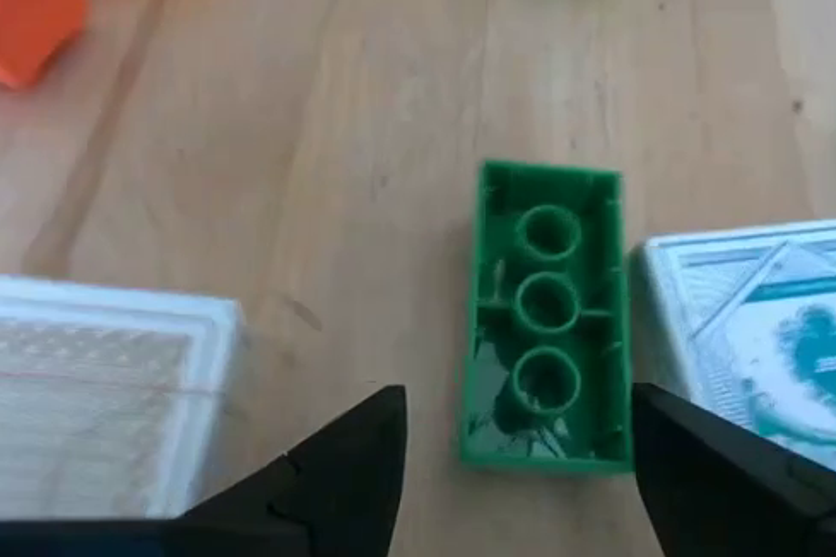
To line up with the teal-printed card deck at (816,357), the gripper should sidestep right.
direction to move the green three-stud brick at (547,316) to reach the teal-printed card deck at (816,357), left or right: right
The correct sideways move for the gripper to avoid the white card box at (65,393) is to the right.
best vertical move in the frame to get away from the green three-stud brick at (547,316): down
